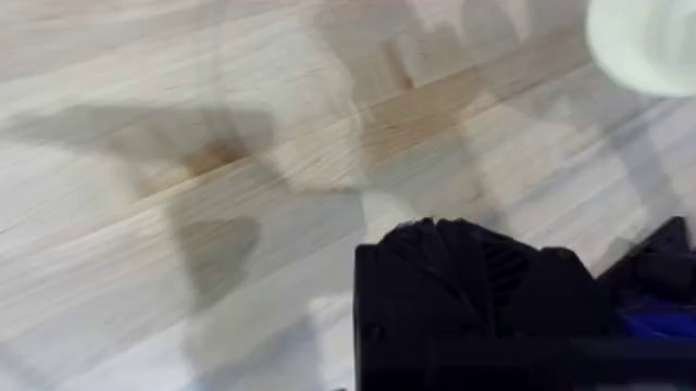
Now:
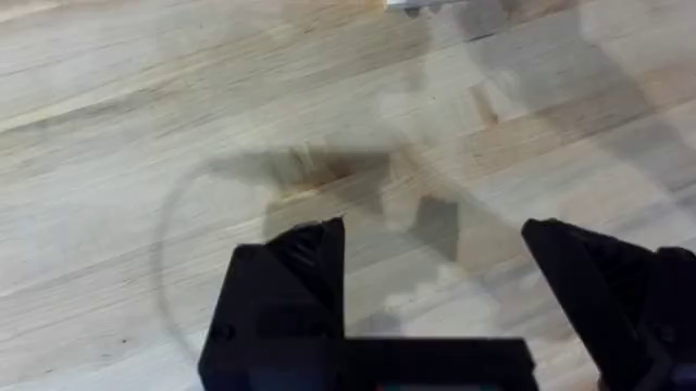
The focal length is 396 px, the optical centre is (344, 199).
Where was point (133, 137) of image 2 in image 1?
out of view
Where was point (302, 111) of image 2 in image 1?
[164, 69]
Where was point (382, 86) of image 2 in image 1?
[275, 38]
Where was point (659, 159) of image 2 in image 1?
[559, 125]
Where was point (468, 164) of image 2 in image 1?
[383, 138]
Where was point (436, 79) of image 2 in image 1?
[342, 32]
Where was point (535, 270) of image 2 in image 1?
hidden
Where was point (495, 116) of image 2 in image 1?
[409, 80]
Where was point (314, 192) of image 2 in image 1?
[194, 183]
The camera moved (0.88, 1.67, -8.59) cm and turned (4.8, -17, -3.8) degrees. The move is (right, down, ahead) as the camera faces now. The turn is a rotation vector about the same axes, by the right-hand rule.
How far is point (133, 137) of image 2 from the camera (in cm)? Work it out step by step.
Match in image 1: out of view, so can't triangulate
Depth ~ 36.6 cm
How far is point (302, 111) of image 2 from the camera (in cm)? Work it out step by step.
Match in image 1: (164, 69)
Lens distortion: small
Corrected for the turn = (164, 69) rotated by (-4.8, 17, 3.8) degrees = (301, 107)
Parallax in y = 107 - 111 = -4 px, too small to triangulate
Depth ~ 38.6 cm
